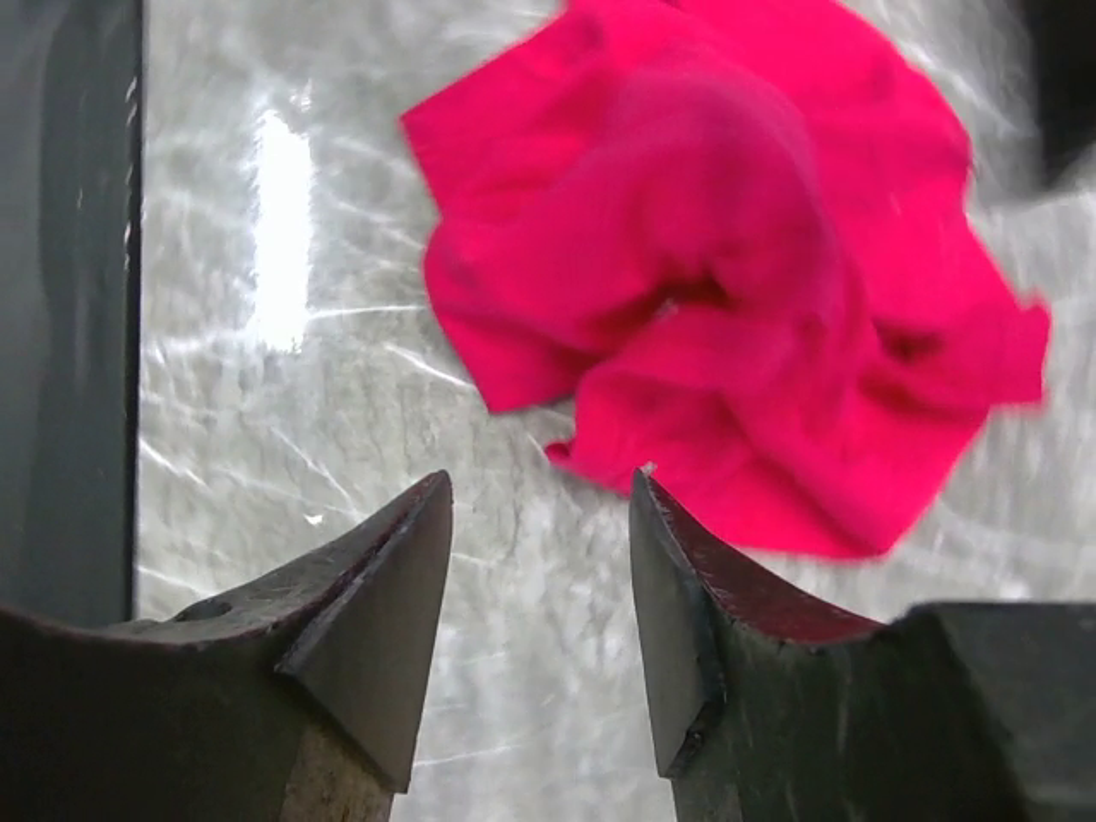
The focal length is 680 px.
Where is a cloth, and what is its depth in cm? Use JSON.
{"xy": [702, 235], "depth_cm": 22.5}
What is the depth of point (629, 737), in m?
0.32
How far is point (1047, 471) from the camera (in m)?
0.37
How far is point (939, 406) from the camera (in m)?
0.32
